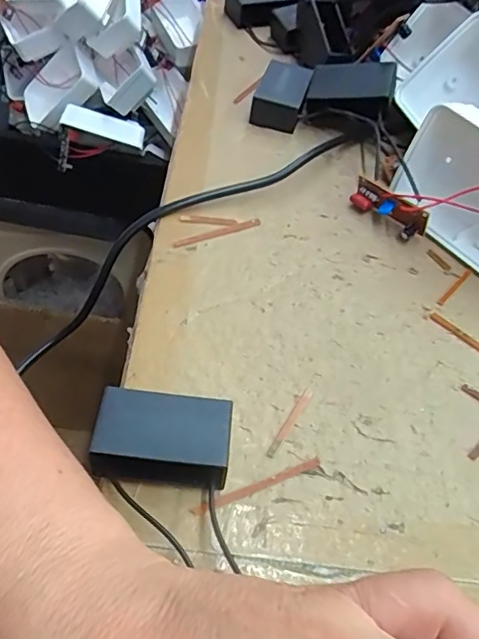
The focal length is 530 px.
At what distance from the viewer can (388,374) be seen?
0.231 metres

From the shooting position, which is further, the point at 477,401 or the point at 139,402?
the point at 477,401

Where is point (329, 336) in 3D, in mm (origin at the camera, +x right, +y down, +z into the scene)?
(40, 8, 242)

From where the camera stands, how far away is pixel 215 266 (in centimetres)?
26.2

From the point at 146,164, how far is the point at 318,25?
0.277m

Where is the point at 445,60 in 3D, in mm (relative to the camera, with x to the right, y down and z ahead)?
(112, -140, 312)

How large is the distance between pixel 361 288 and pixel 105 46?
1.498 ft

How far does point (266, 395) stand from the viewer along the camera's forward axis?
220 mm

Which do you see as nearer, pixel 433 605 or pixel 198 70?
pixel 433 605

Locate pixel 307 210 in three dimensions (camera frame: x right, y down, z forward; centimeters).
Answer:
(3.6, -5.8, 29.4)

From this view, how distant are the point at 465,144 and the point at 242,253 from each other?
0.120m

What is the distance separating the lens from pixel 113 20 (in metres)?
0.557

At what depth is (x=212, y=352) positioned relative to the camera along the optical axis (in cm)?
22.9

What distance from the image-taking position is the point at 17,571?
0.390 ft

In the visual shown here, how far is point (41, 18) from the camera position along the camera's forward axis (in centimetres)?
57.0

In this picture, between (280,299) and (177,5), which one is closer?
(280,299)

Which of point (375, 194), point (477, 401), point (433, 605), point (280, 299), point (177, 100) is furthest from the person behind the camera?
point (177, 100)

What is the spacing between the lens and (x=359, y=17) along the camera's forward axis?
37.7 centimetres

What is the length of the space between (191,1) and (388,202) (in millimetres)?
516

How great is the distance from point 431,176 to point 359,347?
126 mm

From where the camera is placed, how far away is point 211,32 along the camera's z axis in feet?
1.354

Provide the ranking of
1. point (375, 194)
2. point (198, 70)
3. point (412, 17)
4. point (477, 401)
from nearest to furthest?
point (477, 401) → point (375, 194) → point (412, 17) → point (198, 70)

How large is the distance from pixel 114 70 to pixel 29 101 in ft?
0.348
